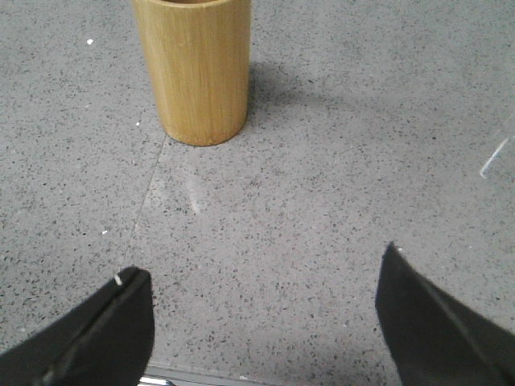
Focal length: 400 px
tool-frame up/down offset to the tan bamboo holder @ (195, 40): up: 7 cm
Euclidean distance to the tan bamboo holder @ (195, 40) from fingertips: 19 cm
